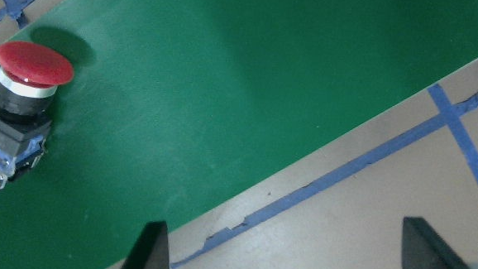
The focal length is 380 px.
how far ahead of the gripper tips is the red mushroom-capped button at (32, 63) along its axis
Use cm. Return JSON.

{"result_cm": 6.0}

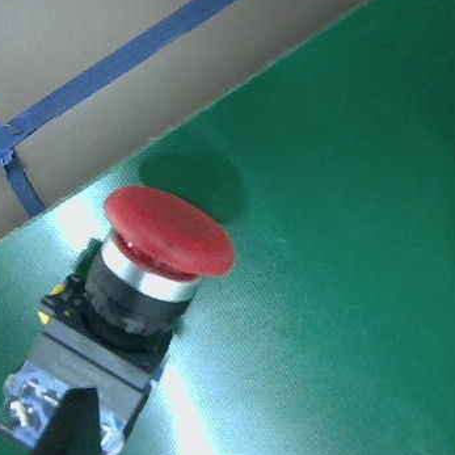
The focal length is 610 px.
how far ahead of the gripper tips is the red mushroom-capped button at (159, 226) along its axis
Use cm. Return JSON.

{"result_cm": 0.9}

